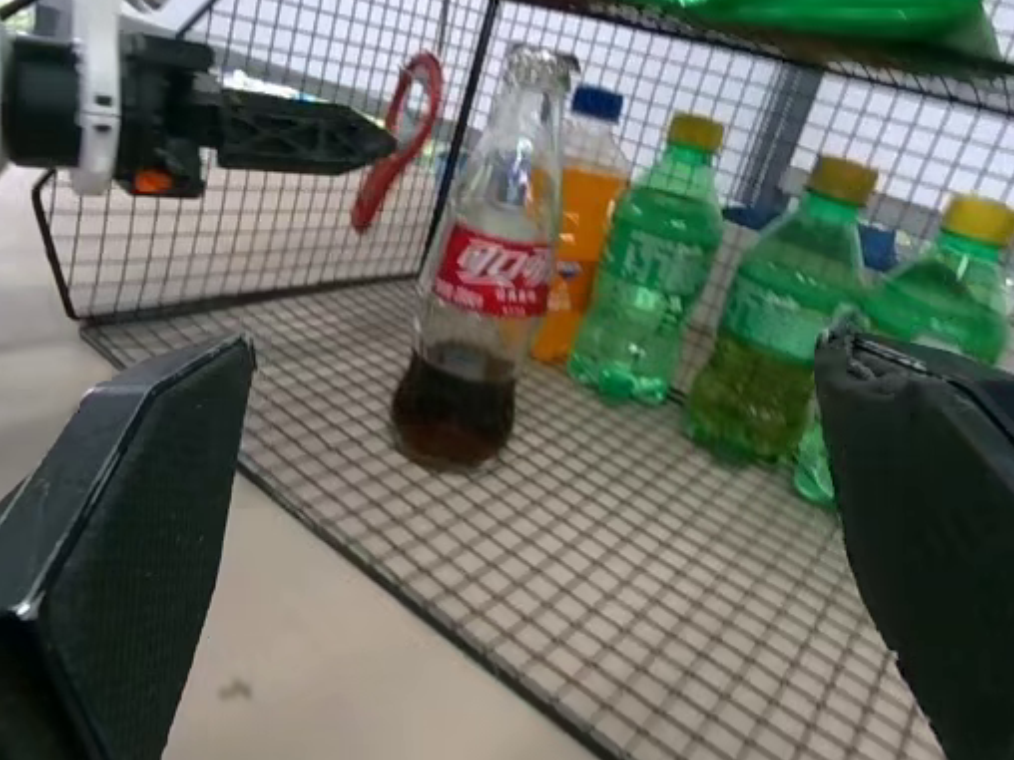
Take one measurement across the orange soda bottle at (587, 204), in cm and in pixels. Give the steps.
Physical span ≈ 15.1 cm
Opposite edges: (566, 357), (604, 90)
Span in the image = √((604 − 566)² + (357 − 90)²) = 270 px
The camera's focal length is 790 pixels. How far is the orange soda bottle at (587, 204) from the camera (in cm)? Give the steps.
Distance from the camera = focal length × physical span / span in the image = 790 × 15.1 / 270 = 44.2 cm
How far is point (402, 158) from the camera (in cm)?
36.6
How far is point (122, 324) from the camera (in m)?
0.385
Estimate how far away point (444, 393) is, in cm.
32.0
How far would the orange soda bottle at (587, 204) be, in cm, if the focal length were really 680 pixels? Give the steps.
Distance from the camera = focal length × physical span / span in the image = 680 × 15.1 / 270 = 38.0 cm
